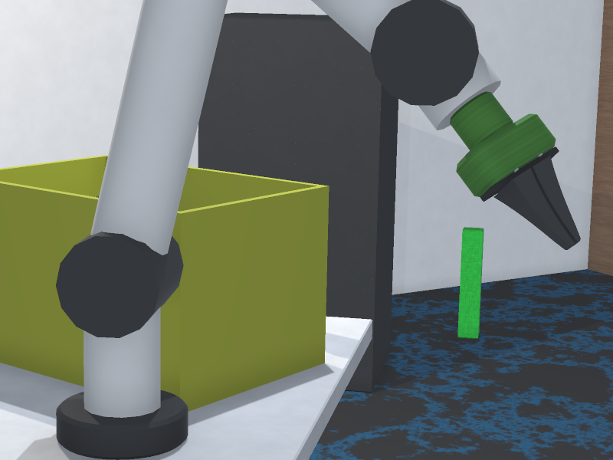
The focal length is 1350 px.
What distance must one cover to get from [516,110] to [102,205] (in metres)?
3.948

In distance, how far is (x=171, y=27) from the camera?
4.127 ft

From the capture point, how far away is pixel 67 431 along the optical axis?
133.2 centimetres

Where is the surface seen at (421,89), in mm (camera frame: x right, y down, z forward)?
(109, -133, 1279)

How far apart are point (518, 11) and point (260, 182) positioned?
3548 millimetres

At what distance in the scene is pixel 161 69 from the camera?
1.266 meters

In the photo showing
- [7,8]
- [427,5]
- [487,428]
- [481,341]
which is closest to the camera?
[427,5]

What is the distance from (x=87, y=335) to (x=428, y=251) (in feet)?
12.218

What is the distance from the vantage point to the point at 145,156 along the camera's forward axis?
4.213 ft

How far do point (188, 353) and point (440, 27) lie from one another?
450 millimetres

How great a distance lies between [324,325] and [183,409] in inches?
12.75

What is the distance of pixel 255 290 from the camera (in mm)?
1533

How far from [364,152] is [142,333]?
7.795 ft

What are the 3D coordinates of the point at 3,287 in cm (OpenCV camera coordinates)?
(-36.1, 6.9, 161.0)

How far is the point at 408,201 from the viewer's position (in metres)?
4.910

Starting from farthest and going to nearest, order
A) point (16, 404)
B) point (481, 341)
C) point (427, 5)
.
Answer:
point (481, 341) > point (16, 404) > point (427, 5)

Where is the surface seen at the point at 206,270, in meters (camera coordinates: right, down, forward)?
(-0.108, 0.043, 1.461)

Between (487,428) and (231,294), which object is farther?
(487,428)

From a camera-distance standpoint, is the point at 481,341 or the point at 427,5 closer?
the point at 427,5

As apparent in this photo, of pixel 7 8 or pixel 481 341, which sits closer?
pixel 7 8

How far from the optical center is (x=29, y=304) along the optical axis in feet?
5.201

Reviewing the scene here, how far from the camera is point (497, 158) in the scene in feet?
4.153

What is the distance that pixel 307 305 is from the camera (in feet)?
5.302
